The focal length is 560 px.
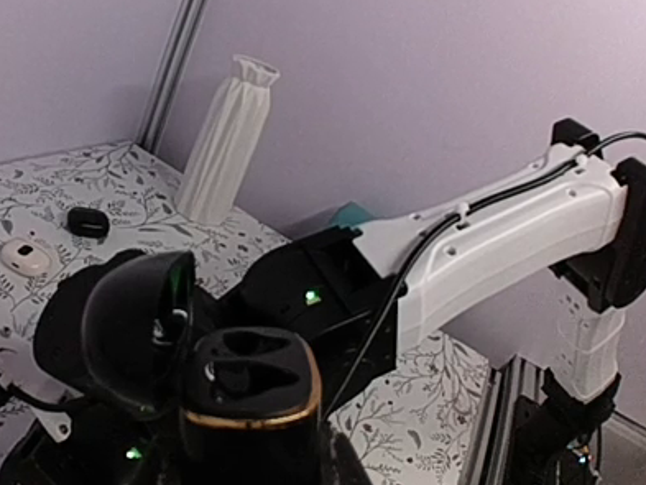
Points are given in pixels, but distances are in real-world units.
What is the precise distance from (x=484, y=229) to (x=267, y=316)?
12.9 centimetres

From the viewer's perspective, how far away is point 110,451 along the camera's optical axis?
28.0 cm

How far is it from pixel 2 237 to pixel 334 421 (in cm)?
41.6

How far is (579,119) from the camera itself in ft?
2.366

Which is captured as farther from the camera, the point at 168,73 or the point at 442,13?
the point at 168,73

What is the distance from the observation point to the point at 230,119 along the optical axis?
725 millimetres

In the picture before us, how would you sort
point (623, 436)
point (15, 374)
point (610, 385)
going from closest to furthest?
point (15, 374)
point (610, 385)
point (623, 436)

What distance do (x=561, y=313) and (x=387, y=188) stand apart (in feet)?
1.394

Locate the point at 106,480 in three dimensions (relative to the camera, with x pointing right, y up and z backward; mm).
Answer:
(-117, -138, -282)

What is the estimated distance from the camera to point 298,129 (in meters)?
0.877

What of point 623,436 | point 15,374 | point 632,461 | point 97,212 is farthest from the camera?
point 623,436

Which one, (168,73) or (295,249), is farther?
(168,73)

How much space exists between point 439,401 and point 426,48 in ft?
1.588

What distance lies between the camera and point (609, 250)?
362mm

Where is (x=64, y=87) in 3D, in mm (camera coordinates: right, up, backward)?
(-371, 220, -727)

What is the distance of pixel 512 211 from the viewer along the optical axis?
31.6 centimetres

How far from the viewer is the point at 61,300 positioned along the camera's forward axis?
0.245m

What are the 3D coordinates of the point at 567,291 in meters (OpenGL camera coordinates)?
(0.205, -0.045, -0.442)

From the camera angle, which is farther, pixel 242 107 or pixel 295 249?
pixel 242 107

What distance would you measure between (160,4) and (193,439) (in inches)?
34.44

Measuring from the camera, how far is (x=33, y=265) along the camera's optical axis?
52.4 centimetres

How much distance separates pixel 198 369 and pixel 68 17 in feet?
2.392

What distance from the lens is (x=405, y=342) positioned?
0.961 ft
